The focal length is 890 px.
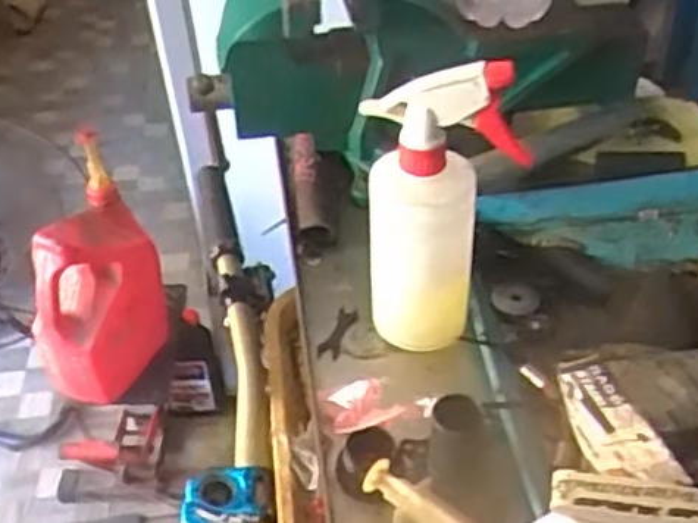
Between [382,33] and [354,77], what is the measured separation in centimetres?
4.4

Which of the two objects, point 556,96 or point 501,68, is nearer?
point 501,68

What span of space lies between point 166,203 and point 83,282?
3.223ft

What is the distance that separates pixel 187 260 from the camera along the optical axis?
215.6cm

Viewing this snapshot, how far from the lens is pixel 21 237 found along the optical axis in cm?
175.6

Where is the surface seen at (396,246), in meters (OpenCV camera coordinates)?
(0.032, -0.011, 0.617)

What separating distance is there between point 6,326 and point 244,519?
4.411ft

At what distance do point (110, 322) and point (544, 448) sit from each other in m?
0.965

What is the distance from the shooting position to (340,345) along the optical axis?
673mm

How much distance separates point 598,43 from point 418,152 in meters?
0.282

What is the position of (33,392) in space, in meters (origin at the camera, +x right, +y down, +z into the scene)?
(-0.660, 0.275, 1.855)

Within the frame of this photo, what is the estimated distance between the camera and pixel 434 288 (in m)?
0.633

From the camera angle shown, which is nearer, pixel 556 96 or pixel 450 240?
pixel 450 240

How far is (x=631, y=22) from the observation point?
76.6cm

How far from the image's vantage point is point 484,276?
0.695 meters

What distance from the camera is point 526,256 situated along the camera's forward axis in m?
0.719

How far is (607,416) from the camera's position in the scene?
0.466 m

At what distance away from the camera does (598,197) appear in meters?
0.756

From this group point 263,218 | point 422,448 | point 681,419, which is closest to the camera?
point 681,419

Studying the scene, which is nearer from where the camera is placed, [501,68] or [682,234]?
[501,68]

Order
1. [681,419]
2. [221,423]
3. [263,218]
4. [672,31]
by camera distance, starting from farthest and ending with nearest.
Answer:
[221,423], [263,218], [672,31], [681,419]

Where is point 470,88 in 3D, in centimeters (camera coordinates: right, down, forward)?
(7.3, -10.4, 53.7)

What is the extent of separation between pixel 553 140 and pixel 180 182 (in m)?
1.681
